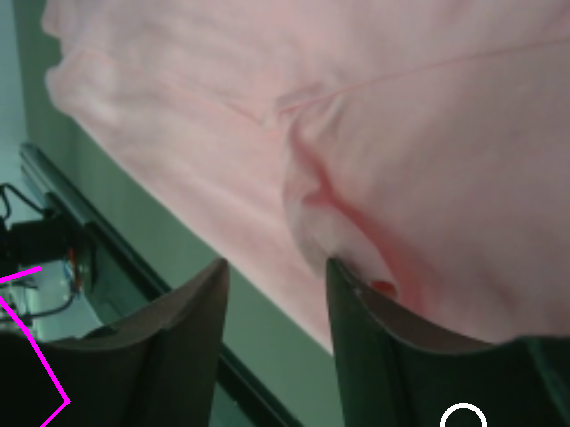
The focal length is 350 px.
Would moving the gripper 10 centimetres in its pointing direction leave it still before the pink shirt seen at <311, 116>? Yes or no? No
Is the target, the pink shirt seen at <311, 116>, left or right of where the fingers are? Right
